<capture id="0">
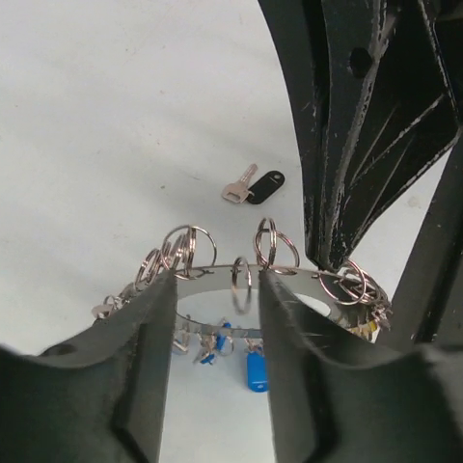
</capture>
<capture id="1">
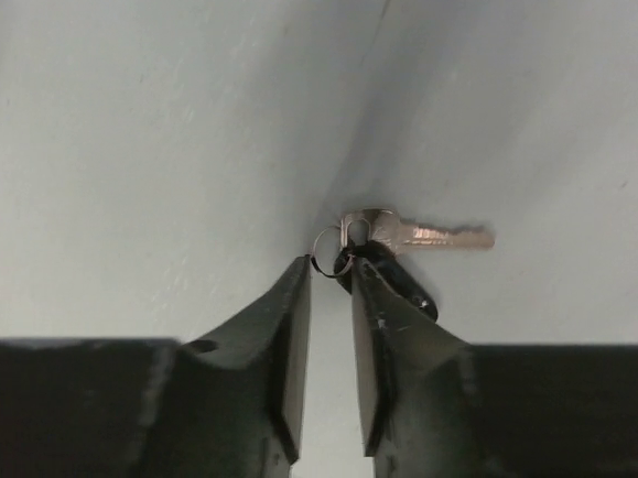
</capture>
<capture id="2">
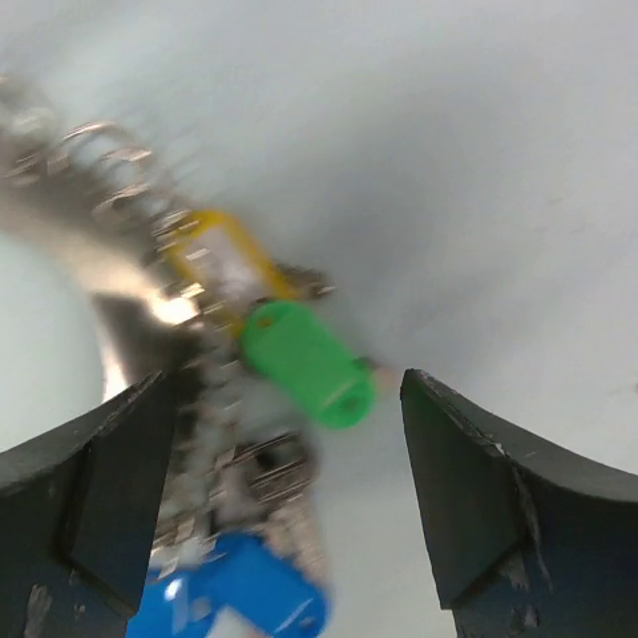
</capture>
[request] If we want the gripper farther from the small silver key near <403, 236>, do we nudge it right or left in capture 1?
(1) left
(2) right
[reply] (1) left
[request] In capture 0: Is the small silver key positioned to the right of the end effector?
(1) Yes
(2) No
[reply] (1) Yes
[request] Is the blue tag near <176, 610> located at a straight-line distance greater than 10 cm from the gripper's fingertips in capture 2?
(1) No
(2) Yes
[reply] (1) No
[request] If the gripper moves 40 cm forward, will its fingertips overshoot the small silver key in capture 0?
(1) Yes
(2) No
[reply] (1) Yes
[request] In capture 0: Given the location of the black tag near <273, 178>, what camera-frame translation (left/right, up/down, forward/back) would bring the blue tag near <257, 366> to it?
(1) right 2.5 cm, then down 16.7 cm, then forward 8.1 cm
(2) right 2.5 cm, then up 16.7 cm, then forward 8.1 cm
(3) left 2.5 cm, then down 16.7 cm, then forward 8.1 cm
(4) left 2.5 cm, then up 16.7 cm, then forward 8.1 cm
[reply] (2) right 2.5 cm, then up 16.7 cm, then forward 8.1 cm
